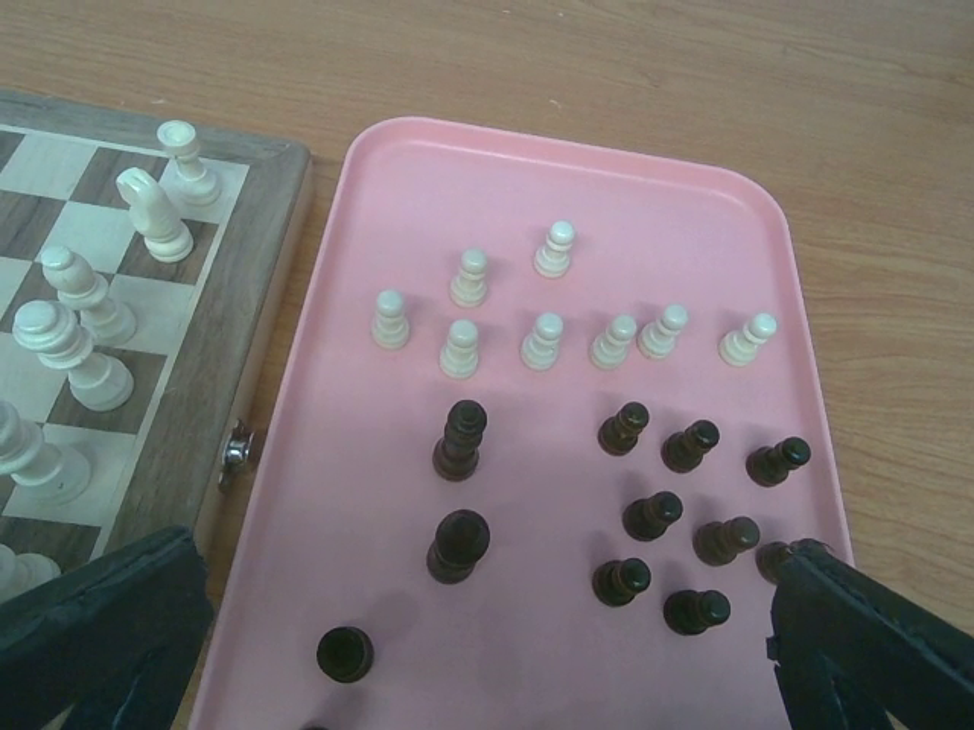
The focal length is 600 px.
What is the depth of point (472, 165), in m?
0.303
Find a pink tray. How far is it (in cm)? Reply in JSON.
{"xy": [609, 183], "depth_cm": 31.0}
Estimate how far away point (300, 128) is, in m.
0.304
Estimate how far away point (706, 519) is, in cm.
23.3
